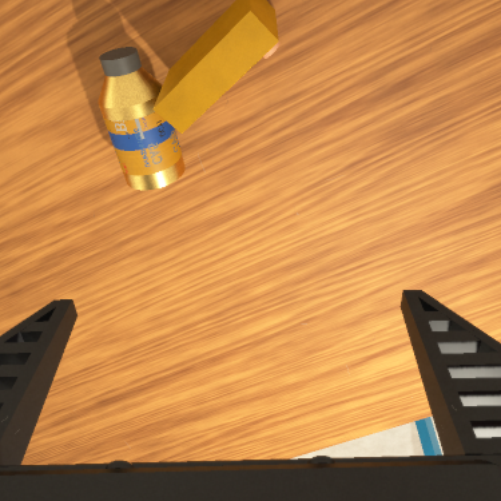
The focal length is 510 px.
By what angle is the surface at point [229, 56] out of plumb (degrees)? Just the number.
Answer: 90
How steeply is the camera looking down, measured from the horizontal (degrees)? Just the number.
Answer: 50
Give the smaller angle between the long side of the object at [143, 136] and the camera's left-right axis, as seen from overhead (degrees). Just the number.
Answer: 81
